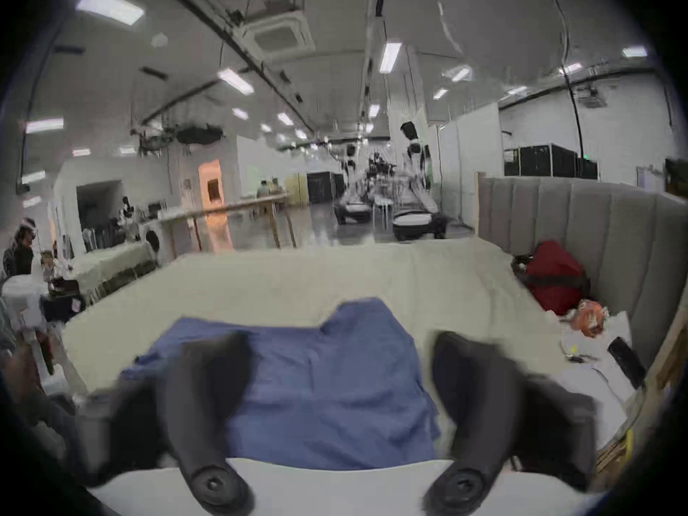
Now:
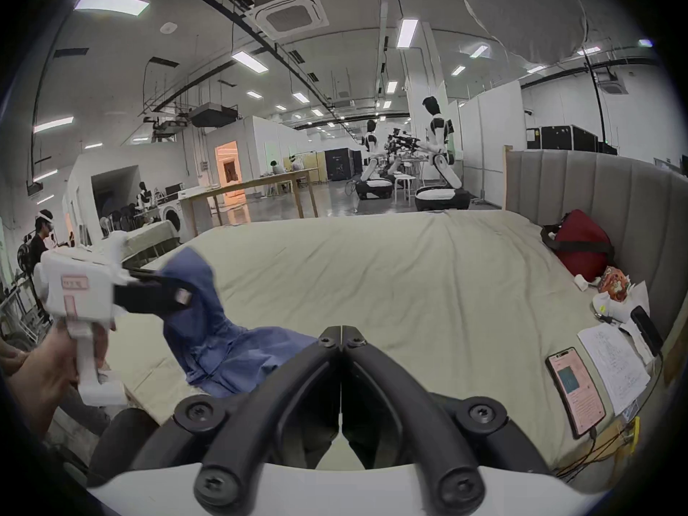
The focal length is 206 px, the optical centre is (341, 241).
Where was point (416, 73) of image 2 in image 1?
[397, 97]
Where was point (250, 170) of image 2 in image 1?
[232, 190]
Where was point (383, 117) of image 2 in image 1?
[365, 140]
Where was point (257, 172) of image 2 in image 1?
[238, 193]
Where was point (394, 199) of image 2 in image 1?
[373, 223]
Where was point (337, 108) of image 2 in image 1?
[320, 130]
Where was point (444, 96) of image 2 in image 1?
[423, 120]
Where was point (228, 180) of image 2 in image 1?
[211, 199]
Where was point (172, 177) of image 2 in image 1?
[155, 193]
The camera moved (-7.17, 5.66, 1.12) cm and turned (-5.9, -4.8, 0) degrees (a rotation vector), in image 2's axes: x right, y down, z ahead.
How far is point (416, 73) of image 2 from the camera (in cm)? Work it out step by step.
Same point in image 1: (397, 97)
Lens distortion: too large to triangulate
Depth ≈ 425.2 cm
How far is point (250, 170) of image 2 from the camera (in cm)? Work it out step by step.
Same point in image 1: (232, 190)
Lens distortion: too large to triangulate
Depth ≈ 664.2 cm
